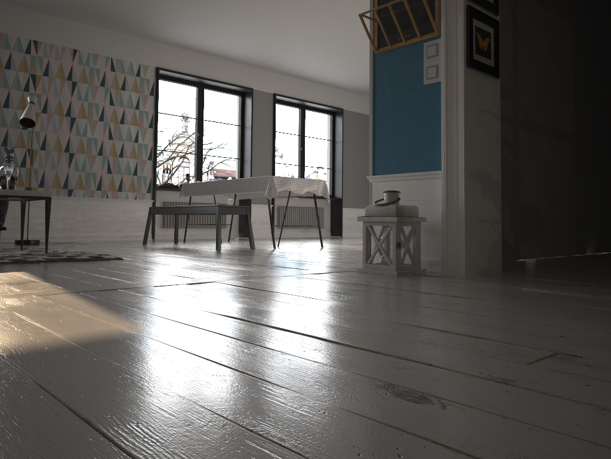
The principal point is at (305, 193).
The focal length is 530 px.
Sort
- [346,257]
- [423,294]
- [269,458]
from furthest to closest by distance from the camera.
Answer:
[346,257] > [423,294] > [269,458]

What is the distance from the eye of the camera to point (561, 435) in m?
0.72

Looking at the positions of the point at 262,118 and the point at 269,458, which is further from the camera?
the point at 262,118

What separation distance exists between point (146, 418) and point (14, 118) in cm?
700

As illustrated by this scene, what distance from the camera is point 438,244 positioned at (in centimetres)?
308

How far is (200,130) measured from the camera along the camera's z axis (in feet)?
29.0

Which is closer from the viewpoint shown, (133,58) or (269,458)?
(269,458)

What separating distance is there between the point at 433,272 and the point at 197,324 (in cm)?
192

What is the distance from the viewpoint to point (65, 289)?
2152 mm

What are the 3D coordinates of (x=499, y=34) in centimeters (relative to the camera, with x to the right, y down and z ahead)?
(119, -97, 324)

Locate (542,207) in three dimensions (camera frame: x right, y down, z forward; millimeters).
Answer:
(2084, 120, 4638)

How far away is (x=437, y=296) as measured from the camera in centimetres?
209

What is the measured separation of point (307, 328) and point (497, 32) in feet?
8.39

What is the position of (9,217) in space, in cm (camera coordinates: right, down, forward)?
(-372, 31, 662)

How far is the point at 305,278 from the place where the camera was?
2.70m

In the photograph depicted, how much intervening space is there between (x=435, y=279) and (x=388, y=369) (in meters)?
1.78

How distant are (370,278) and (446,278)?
0.41m

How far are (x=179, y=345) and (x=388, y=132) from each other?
2.44 metres

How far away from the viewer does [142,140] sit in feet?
25.8

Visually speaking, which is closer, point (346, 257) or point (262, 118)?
point (346, 257)

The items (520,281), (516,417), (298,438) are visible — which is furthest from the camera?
(520,281)

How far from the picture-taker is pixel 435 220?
10.2 feet

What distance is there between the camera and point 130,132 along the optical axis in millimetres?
7740
